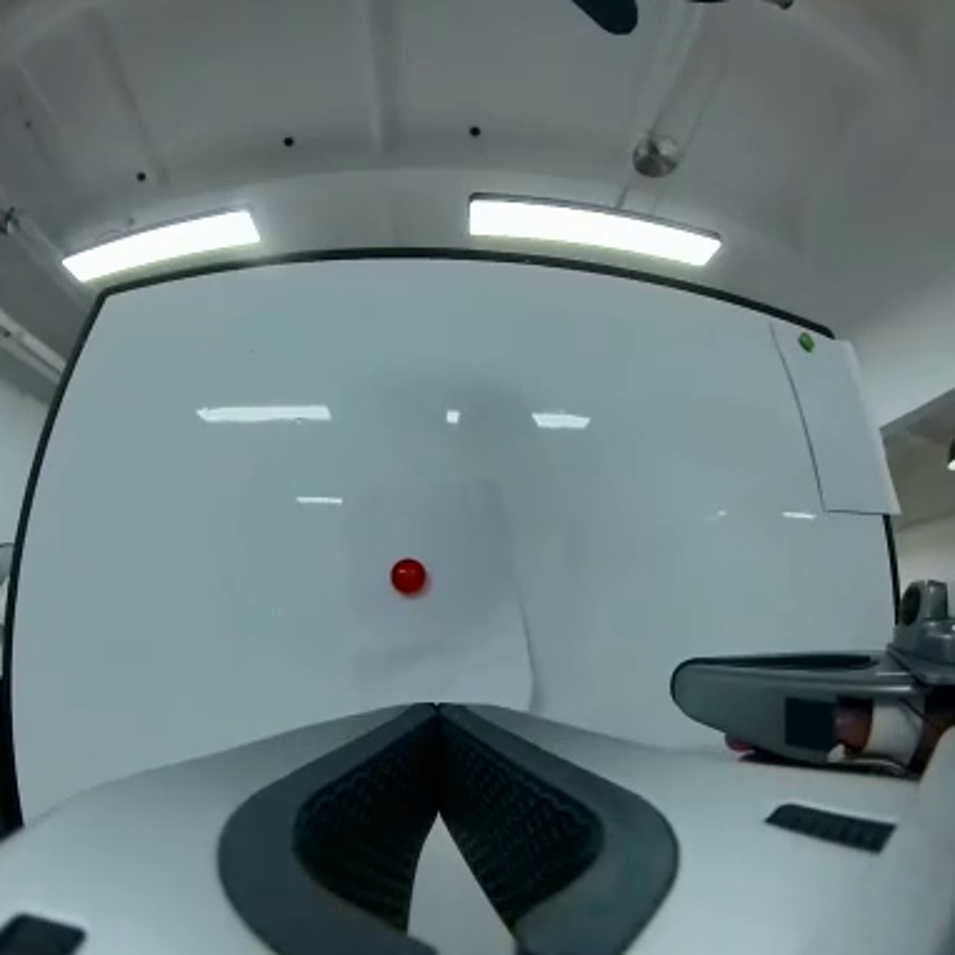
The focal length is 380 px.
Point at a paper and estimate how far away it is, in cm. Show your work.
Location: (453, 643)
Edge pixels: (351, 604), (518, 594)
Apparent size = √((518 - 351)² + (604 - 594)²) = 167 px
Real size ≈ 14.5 cm
Distance from the camera = focal length · real size / apparent size = 380 · 14.5 / 167 = 33.0 cm
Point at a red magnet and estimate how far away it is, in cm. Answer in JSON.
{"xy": [408, 578], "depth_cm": 31.5}
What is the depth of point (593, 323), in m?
0.391
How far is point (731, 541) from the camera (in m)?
0.342
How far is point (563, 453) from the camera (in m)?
0.353
